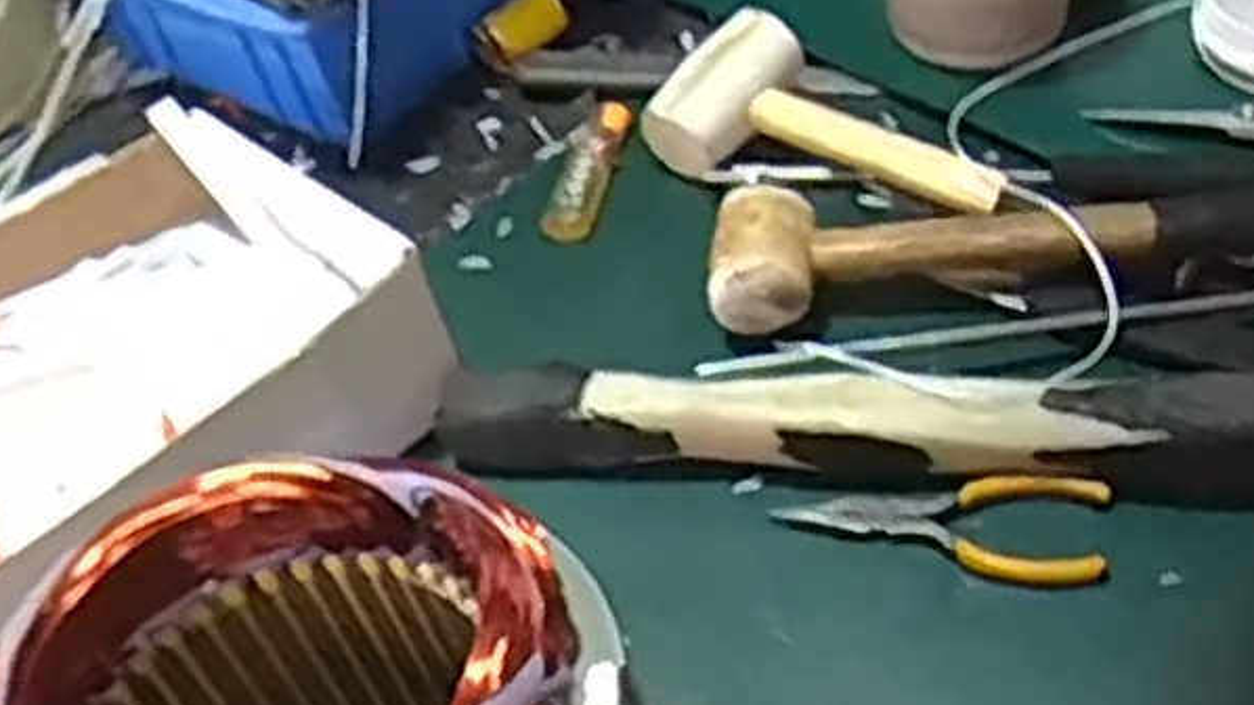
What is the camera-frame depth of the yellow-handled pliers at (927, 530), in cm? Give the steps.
Opposite edges: (816, 500), (1109, 509)
True size across the line of sight ≈ 10.8 cm
Apparent size = √((1109 − 816)² + (509 − 500)²) = 293 px
Focal length ≈ 1560 px
Distance = focal length × true size / apparent size = 1560 × 10.8 / 293 = 57.5 cm
